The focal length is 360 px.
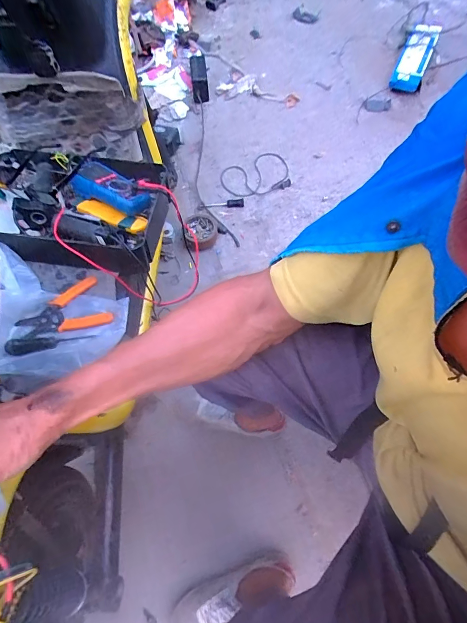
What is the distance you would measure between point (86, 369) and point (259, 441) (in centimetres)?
60.1

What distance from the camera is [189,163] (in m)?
1.233

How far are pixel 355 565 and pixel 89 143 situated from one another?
0.846 metres

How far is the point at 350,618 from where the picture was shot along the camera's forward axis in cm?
35.4

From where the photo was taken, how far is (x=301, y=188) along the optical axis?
120.3 cm

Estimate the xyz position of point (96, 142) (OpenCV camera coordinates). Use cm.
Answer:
(-27.8, -34.2, 74.1)

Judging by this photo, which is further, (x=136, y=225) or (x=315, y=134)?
(x=315, y=134)

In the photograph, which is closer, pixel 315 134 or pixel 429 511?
pixel 429 511

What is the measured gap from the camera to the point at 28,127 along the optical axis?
713mm

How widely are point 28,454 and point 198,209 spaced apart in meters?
0.954

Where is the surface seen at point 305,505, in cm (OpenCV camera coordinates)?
(16.6, 44.4, 80.0)

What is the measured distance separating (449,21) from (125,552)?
2060 mm

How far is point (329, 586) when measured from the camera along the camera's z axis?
400 mm

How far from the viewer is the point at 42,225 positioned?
2.203ft

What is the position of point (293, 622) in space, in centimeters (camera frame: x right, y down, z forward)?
(6.3, 32.9, 36.4)

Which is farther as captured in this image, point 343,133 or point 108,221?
point 343,133

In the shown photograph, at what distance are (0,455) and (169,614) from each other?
2.164 feet

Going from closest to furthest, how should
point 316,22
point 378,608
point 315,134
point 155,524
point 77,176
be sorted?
point 378,608
point 77,176
point 155,524
point 315,134
point 316,22

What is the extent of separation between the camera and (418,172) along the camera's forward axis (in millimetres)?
268

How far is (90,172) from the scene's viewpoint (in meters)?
0.657

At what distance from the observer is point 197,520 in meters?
0.784

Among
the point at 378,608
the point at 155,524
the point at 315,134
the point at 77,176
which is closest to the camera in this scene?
the point at 378,608

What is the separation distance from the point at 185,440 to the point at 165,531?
0.194 m
